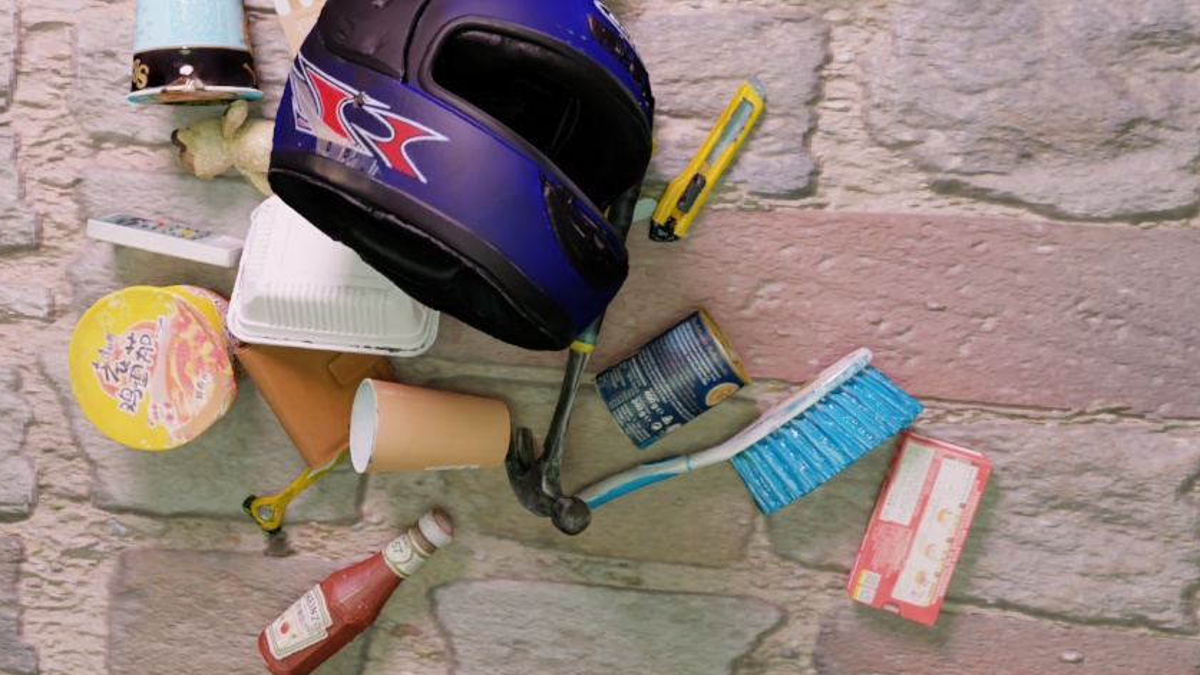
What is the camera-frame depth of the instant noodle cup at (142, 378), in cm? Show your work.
Edges: (68, 368), (234, 368)
Actual size across the line of sight ≈ 14.3 cm
Apparent size = 234 - 68 = 166 px
Focal length ≈ 1320 px
Distance = focal length * actual size / apparent size = 1320 * 14.3 / 166 = 113.7 cm
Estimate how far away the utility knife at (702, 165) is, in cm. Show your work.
Edges: (757, 84), (653, 240)
Actual size across the line of sight ≈ 15.6 cm
Apparent size = sqrt((757 - 653)^2 + (240 - 84)^2) = 187 px
Distance = focal length * actual size / apparent size = 1320 * 15.6 / 187 = 110.1 cm
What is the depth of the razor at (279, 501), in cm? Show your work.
Edges: (263, 531), (347, 448)
Actual size across the line of sight ≈ 10.5 cm
Apparent size = sqrt((347 - 263)^2 + (531 - 448)^2) = 118 px
Distance = focal length * actual size / apparent size = 1320 * 10.5 / 118 = 117.5 cm
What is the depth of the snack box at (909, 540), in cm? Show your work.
Edges: (949, 442), (887, 611)
Actual size across the line of sight ≈ 15.1 cm
Apparent size = sqrt((949 - 887)^2 + (611 - 442)^2) = 180 px
Distance = focal length * actual size / apparent size = 1320 * 15.1 / 180 = 110.7 cm
